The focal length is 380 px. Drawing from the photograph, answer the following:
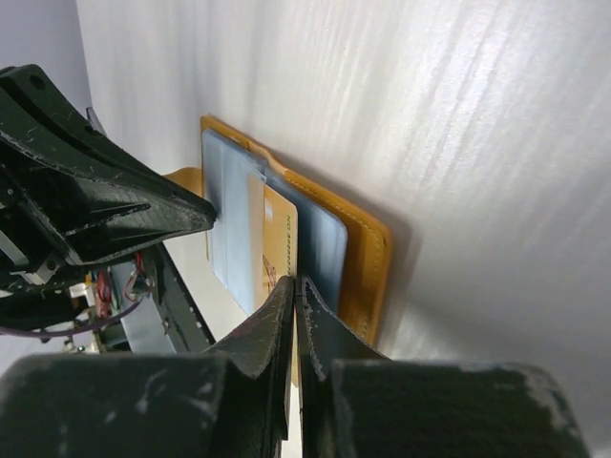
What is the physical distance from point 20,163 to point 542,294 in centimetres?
22.4

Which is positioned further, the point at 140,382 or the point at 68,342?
the point at 68,342

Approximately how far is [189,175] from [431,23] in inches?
7.32

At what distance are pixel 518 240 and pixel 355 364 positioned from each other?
0.238 feet

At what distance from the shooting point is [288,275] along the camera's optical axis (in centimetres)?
15.2

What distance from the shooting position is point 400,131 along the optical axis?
11.0 centimetres

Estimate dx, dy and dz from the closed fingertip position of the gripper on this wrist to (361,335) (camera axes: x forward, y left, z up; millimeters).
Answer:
(-9, -25, -19)

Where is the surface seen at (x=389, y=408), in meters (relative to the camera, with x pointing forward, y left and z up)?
(0.031, -0.007, -0.015)

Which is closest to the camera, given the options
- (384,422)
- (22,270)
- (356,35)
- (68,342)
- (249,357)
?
(384,422)

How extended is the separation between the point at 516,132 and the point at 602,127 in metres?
0.02

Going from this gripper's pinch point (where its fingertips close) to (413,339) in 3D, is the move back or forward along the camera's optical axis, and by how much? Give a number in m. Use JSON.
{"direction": "back", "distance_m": 0.024}

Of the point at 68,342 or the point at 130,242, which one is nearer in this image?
the point at 130,242

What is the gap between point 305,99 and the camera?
0.14 meters

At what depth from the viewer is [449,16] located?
0.297ft

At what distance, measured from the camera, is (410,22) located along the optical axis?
3.91 inches

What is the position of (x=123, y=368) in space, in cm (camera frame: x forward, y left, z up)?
(3.3, 1.6, -1.2)

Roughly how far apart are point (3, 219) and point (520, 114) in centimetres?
23.2

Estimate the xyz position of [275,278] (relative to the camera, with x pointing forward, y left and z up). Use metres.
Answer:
(0.167, 0.013, -0.020)

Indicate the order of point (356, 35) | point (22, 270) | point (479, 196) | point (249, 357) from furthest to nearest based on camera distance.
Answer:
1. point (22, 270)
2. point (356, 35)
3. point (479, 196)
4. point (249, 357)

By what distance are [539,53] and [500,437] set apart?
3.07 inches

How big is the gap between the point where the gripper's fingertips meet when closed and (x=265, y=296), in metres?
0.04

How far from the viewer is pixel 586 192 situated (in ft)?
0.25

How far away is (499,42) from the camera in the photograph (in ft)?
0.27

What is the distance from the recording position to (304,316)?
102 mm

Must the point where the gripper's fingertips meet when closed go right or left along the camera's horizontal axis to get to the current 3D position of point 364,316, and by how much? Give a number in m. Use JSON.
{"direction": "right", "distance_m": 0.025}

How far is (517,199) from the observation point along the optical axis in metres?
0.09

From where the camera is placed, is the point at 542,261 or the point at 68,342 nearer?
the point at 542,261
